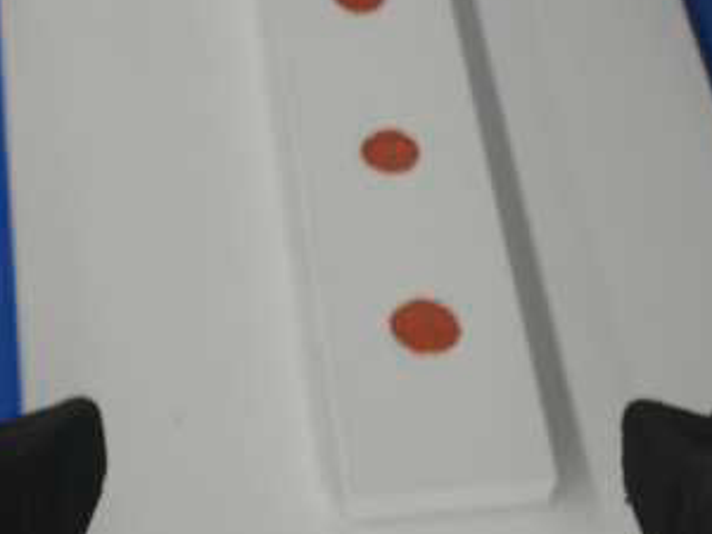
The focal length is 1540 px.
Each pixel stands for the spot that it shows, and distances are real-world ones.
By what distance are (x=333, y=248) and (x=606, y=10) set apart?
5.37 inches

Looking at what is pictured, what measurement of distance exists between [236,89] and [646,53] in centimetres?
13.3

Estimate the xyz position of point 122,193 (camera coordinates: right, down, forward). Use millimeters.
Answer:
(-68, -21, 454)

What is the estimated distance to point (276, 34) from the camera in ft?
1.564

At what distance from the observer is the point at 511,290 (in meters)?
0.431

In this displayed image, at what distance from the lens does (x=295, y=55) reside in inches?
18.68

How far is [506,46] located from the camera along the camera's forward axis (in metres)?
0.496

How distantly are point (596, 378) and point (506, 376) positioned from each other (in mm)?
32

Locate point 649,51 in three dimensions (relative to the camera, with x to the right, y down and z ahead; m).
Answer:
(0.094, -0.069, 0.500)

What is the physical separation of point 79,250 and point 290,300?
0.062m

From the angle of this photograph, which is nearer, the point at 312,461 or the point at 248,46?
the point at 312,461

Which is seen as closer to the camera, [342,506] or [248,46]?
[342,506]

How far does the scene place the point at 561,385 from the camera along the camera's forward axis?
42.9 cm

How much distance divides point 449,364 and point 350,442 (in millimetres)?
37

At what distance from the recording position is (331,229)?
44.3cm

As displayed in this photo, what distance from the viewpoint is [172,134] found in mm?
467

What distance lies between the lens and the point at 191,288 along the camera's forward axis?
1.437ft

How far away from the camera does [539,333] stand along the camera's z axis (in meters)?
0.438

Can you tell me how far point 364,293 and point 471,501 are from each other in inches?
2.60

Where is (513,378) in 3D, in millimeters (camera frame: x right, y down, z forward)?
(43, 30, 415)

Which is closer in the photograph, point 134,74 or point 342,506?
point 342,506
